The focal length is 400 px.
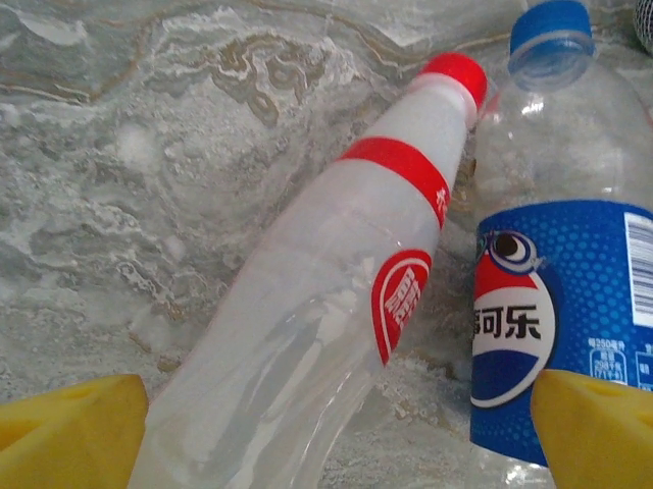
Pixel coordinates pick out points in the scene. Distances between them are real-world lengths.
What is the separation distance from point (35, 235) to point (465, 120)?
6.74 inches

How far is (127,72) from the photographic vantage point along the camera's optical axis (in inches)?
6.90

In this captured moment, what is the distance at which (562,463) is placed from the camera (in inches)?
3.21

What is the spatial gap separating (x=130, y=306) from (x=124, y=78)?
0.100m

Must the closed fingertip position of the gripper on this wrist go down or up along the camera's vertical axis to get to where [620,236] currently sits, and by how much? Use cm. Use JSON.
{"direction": "up", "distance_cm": 3.7}

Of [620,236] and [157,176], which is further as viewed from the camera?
[157,176]

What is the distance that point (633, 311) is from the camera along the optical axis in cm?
10.9

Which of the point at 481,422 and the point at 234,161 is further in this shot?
the point at 234,161

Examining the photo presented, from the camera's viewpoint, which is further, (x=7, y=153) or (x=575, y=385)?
(x=7, y=153)

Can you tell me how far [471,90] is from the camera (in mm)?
156

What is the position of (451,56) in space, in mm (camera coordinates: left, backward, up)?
(-49, -163, 78)

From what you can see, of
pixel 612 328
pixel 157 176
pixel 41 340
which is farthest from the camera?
pixel 157 176

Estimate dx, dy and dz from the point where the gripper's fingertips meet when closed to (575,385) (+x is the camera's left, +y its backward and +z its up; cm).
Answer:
(-4.7, 1.4, 0.7)

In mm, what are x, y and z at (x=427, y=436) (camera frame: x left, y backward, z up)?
(-36, -151, -73)

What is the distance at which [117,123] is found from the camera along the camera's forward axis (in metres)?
0.168

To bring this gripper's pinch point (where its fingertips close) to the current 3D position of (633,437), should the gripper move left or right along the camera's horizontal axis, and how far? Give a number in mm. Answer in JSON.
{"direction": "right", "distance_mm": 46}

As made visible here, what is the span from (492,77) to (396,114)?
3.50 inches

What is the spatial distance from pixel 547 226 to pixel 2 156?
20.3cm

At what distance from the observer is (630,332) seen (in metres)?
0.108

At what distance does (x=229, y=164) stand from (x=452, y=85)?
9.5 cm

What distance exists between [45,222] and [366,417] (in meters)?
0.145

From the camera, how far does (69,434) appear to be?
6.9 centimetres

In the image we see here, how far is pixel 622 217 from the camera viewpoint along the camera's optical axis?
4.59 inches

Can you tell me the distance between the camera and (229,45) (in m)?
0.186

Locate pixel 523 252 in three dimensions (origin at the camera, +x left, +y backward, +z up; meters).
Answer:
(-0.060, -0.124, -0.002)

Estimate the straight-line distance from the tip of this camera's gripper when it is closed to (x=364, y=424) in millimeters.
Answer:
66

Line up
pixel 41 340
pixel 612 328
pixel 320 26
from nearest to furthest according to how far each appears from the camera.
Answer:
pixel 612 328 < pixel 41 340 < pixel 320 26
